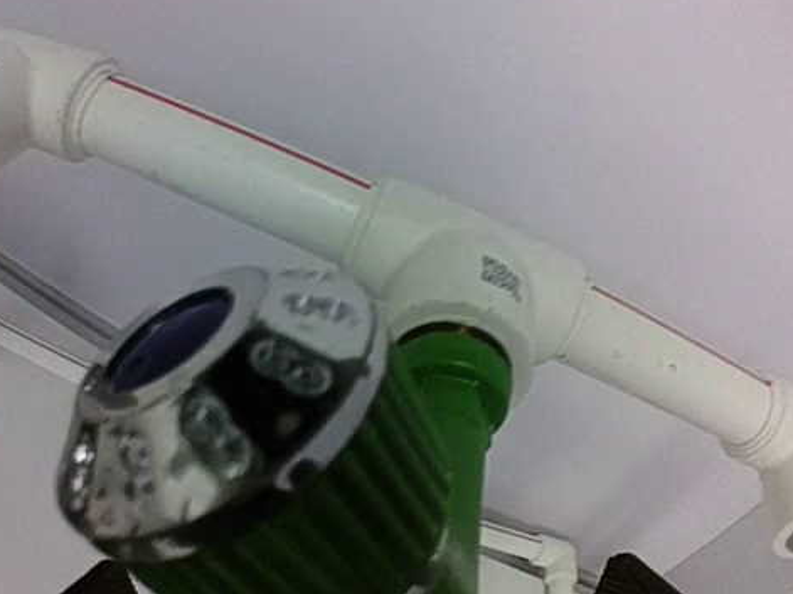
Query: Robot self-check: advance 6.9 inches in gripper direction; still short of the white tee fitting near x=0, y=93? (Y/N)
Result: N
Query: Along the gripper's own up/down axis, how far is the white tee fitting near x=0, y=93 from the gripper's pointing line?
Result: 3.2 inches up
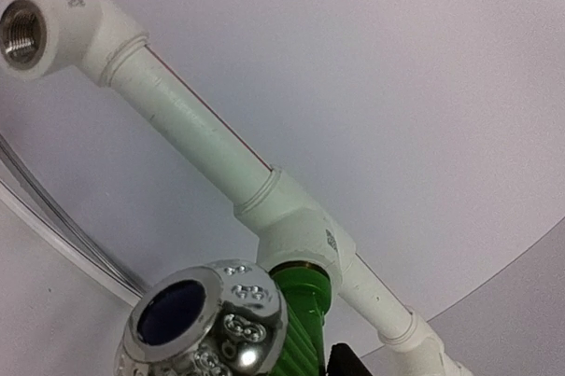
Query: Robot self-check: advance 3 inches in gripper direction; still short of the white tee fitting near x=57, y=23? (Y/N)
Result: N
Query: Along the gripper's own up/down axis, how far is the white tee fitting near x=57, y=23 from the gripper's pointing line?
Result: 4.1 inches up
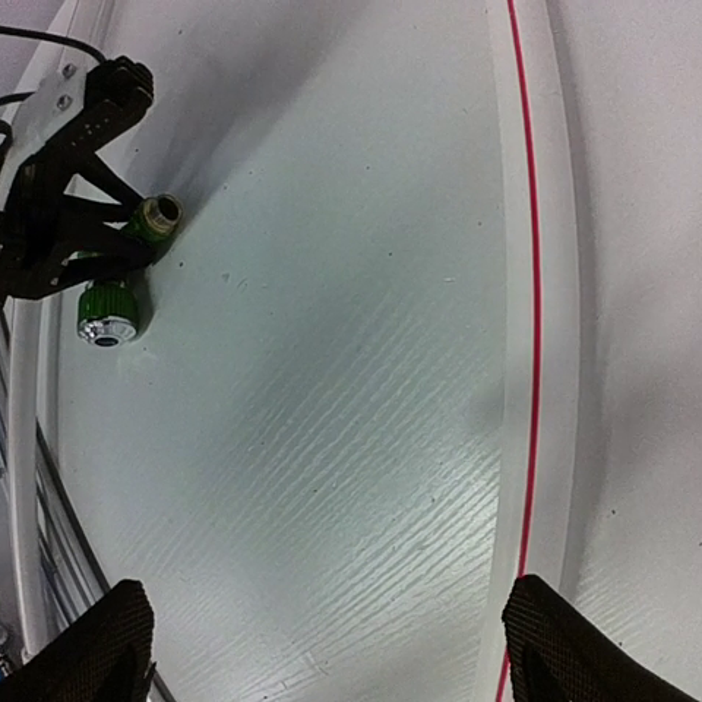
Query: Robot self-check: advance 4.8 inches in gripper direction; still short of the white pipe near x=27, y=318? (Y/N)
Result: Y
